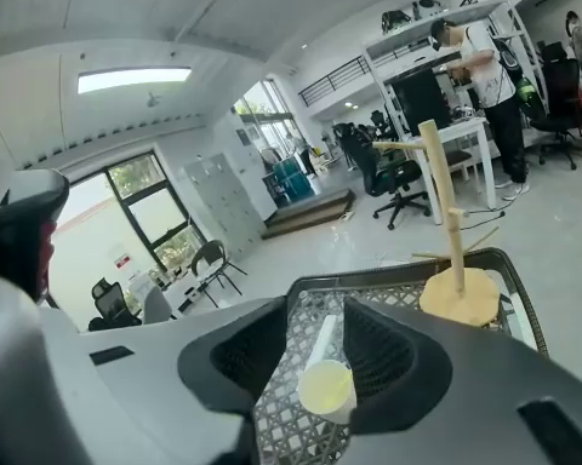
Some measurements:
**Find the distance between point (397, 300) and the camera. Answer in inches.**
That's 15 in.

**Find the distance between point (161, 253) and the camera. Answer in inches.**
That's 114 in.

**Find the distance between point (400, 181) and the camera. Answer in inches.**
That's 59 in.

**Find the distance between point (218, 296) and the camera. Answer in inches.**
That's 99 in.

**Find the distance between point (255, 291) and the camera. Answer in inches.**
That's 85 in.

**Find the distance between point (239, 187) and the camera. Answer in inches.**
That's 138 in.

